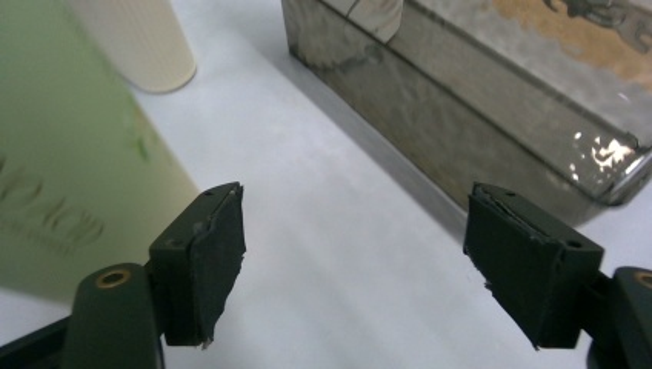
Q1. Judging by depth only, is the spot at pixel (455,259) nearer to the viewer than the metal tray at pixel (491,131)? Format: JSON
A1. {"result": false}

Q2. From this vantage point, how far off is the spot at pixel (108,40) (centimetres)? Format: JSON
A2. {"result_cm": 24.4}

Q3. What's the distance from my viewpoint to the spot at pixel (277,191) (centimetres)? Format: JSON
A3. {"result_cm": 23.5}

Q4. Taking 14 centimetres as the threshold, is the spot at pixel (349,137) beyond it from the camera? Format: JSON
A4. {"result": true}

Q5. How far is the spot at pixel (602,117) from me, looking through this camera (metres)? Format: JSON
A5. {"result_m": 0.258}

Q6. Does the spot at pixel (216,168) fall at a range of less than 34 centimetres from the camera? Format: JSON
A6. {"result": true}

